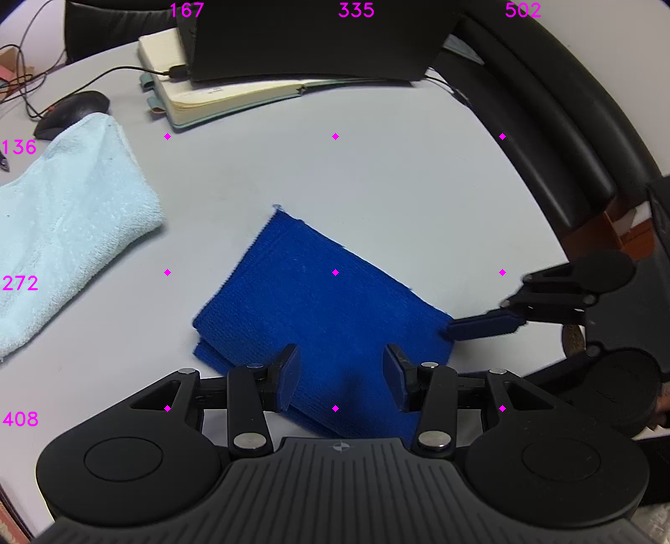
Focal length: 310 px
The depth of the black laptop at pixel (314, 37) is 0.25 m.
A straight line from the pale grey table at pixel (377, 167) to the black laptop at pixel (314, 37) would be 0.16 m long.
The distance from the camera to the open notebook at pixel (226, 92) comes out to 0.25 m.
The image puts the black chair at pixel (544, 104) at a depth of 1.27 m.
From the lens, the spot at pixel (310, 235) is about 0.24 m away.
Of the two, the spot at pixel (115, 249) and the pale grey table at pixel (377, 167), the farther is the pale grey table at pixel (377, 167).
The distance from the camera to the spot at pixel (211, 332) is 0.19 m.
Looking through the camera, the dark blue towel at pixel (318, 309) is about 0.22 m away.
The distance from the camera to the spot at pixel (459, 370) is 0.24 m.
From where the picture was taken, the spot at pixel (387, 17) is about 0.26 m away.
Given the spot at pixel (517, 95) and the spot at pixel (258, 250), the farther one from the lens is the spot at pixel (517, 95).
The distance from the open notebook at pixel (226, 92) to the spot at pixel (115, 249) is 0.18 m.
